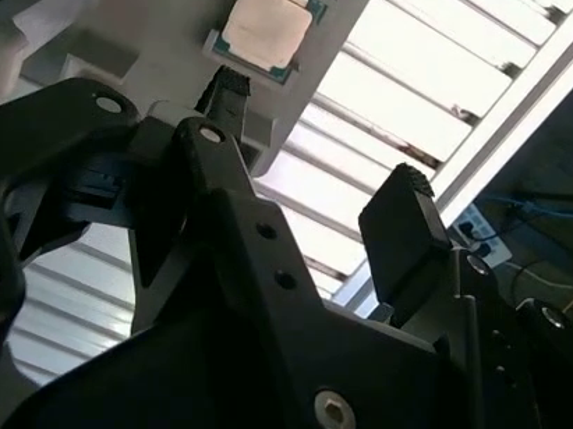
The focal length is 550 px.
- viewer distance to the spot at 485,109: 0.36m
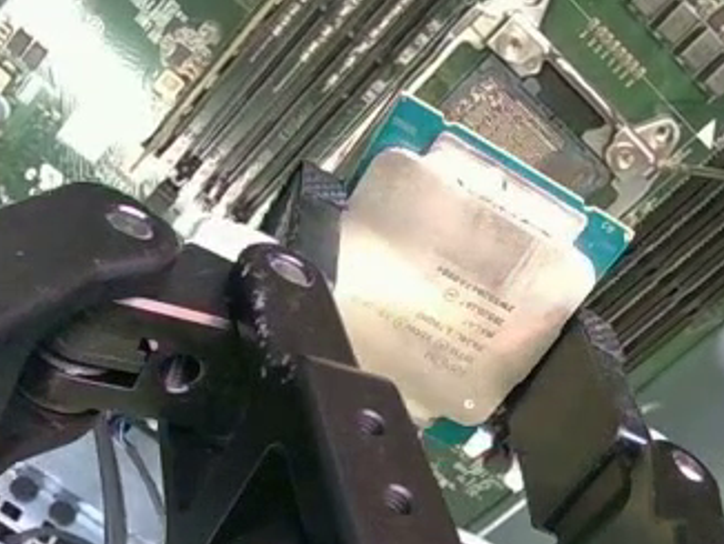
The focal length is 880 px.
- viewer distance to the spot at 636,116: 0.25m
